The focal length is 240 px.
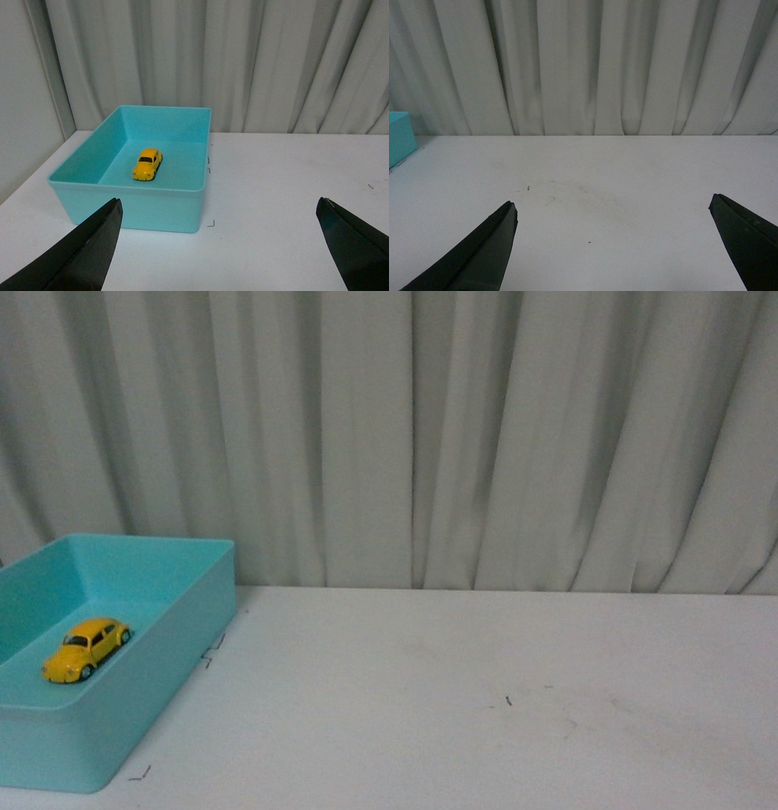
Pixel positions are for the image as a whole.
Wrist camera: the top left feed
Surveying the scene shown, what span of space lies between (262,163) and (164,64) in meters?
0.339

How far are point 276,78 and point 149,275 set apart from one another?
1.663 feet

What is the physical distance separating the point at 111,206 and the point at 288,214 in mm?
420

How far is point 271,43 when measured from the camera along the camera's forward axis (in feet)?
1.800

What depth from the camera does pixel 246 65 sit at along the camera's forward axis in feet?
1.907

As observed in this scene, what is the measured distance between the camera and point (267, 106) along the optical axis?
24.92 inches

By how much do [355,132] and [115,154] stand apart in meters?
0.647

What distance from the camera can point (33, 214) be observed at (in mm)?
436

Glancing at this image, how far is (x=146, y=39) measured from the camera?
1.848 feet

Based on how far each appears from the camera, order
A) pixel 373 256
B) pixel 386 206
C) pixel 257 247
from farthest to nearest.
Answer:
pixel 386 206, pixel 257 247, pixel 373 256

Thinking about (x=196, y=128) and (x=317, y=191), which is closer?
(x=317, y=191)

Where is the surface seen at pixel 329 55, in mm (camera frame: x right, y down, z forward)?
(314, -217, 557)

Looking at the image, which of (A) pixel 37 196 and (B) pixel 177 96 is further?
(B) pixel 177 96

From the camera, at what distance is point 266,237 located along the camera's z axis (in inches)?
15.75

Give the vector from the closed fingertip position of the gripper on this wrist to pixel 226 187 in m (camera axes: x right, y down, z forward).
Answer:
(0.059, 0.059, 0.404)

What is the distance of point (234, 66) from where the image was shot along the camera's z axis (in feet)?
1.893

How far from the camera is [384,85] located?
0.589 meters

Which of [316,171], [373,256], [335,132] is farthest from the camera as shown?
[335,132]

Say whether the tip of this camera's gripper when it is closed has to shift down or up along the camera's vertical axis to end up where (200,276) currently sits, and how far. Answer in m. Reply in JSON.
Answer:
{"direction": "down", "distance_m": 0.160}

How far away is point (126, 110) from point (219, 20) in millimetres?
300

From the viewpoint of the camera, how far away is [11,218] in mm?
431

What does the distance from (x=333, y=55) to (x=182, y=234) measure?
524mm

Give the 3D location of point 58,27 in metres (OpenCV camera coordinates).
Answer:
(-0.303, -0.272, 0.537)

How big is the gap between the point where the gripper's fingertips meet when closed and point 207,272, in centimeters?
29.0

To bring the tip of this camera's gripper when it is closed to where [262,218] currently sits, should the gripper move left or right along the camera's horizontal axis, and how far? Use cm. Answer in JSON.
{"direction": "right", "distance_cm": 11.4}

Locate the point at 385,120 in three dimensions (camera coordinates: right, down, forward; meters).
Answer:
(0.530, -0.080, 0.665)

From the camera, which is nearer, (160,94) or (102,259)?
(102,259)
